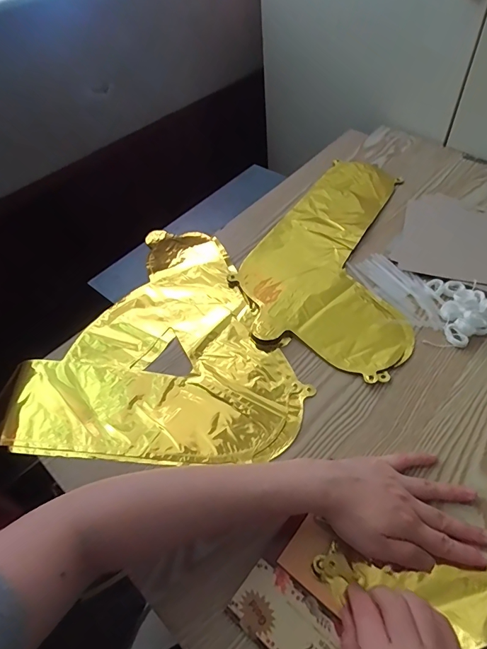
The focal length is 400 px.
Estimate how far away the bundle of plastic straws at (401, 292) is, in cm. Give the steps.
Endpoints: (359, 262), (443, 329)
Physical span ~ 14.1 cm
Span in pixels = sqrt((443 - 359)**2 + (329 - 262)**2) = 107 px
Depth = focal length * physical span / span in pixels = 400 * 14.1 / 107 = 52.7 cm
